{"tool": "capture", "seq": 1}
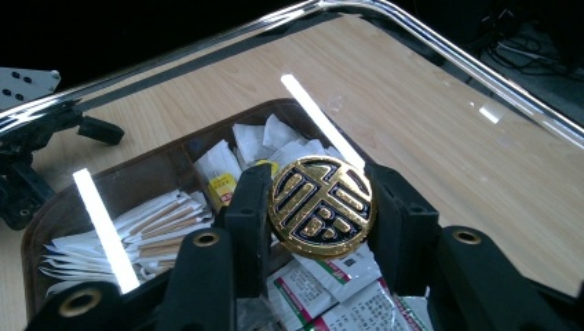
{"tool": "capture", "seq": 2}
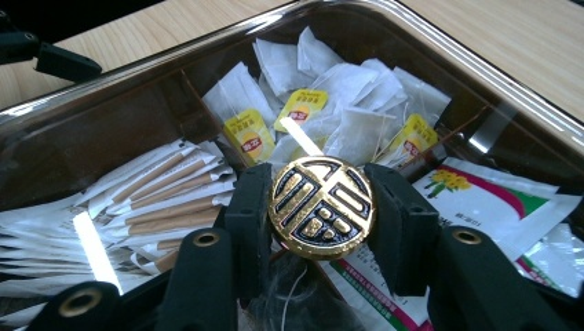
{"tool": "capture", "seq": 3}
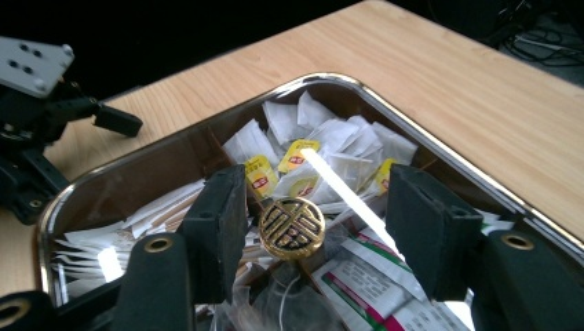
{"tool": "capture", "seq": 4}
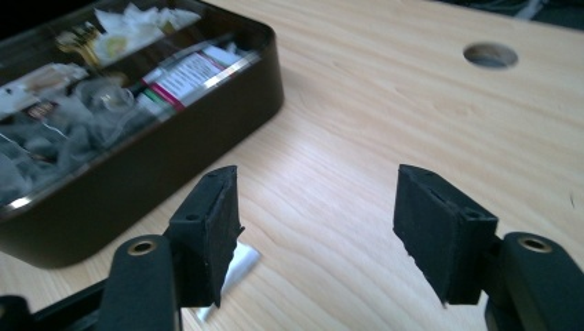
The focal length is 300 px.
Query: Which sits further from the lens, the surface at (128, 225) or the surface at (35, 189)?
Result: The surface at (128, 225)
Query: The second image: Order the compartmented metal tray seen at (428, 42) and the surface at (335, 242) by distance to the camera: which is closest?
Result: The surface at (335, 242)
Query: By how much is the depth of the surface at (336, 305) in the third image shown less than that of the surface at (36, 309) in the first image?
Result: 3.4 centimeters
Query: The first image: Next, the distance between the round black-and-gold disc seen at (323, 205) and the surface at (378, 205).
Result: ~1.6 centimeters
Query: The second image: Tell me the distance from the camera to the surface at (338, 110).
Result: ~16.0 centimeters
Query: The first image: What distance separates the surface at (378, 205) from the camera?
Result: ~8.6 centimeters
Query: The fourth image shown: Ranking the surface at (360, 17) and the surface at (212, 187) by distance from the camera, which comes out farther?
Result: The surface at (360, 17)
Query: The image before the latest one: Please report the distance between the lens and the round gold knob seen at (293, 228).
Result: ~14.8 centimeters
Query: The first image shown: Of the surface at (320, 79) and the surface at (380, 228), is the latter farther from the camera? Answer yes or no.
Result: No
